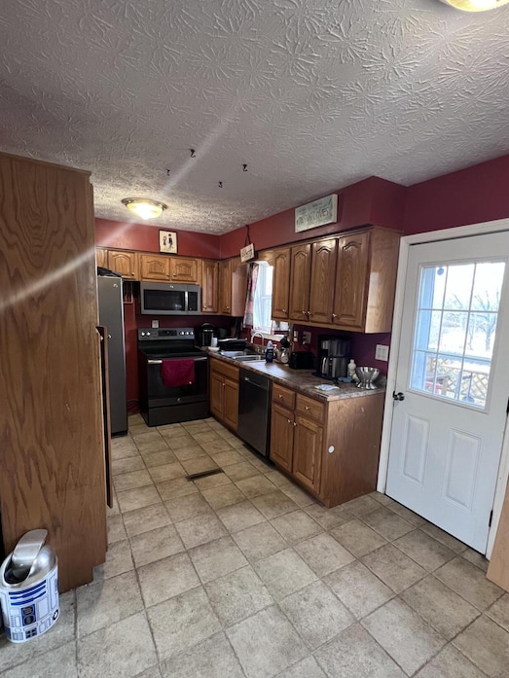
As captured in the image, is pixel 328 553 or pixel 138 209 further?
pixel 138 209

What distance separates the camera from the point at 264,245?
3.81 metres

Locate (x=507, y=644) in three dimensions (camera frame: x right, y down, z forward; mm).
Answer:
(1212, 1464, 1437)

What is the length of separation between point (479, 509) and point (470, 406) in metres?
0.67

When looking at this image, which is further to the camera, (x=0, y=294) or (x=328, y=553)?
(x=328, y=553)

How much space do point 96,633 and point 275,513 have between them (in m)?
1.29

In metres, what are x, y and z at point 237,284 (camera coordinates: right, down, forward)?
(-0.21, -0.72, 4.68)

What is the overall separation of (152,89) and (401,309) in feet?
6.69

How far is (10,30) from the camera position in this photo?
52.3 inches

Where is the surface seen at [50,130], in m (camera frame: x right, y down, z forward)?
(-1.17, -1.19, 2.11)

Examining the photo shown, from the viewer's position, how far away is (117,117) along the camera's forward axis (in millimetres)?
1904

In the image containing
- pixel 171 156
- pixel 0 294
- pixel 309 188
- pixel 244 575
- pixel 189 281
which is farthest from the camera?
pixel 189 281

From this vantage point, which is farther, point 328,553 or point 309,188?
point 309,188

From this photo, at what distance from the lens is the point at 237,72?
1473 millimetres

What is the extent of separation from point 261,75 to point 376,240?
1369mm

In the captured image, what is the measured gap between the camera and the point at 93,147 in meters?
2.29

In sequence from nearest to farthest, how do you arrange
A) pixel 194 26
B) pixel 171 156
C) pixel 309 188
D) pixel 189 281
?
pixel 194 26, pixel 171 156, pixel 309 188, pixel 189 281

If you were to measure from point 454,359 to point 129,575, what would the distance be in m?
2.42

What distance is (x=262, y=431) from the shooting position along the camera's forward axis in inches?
126

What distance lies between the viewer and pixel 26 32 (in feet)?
4.37

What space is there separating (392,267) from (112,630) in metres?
2.78

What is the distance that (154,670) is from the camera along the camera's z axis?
1.35 metres

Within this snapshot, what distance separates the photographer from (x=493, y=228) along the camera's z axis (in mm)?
1985
